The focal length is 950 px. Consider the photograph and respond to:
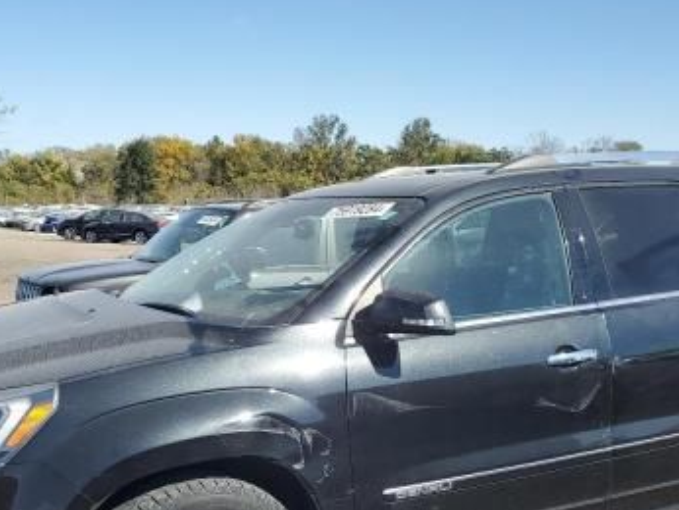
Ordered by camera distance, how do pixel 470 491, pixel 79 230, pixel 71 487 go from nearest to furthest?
pixel 71 487 < pixel 470 491 < pixel 79 230

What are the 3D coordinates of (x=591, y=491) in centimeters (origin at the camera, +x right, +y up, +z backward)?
(97, -91, -363)

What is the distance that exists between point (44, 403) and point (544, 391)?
1.79 meters

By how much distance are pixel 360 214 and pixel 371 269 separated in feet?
1.73

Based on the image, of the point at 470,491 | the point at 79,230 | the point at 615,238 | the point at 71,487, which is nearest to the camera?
the point at 71,487

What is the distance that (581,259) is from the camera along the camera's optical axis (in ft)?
12.6

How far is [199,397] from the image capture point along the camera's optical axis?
9.76ft

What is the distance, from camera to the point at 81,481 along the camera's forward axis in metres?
2.77

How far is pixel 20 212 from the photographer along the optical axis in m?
73.6

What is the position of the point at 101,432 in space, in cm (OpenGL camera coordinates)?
(-72, -53, -283)

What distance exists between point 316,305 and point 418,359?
0.41m

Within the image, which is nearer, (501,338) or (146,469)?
(146,469)

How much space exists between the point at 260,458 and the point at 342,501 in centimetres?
33

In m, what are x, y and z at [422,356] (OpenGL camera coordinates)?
(0.29, -0.36, -3.33)

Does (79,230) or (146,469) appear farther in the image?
(79,230)

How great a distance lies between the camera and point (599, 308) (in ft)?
12.3

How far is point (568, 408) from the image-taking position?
3562mm

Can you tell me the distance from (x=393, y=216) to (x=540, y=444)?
103cm

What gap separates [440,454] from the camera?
3.32 m

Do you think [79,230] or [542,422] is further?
[79,230]

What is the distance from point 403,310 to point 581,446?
38.8 inches

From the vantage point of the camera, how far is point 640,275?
3930mm

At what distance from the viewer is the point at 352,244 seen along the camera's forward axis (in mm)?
3664
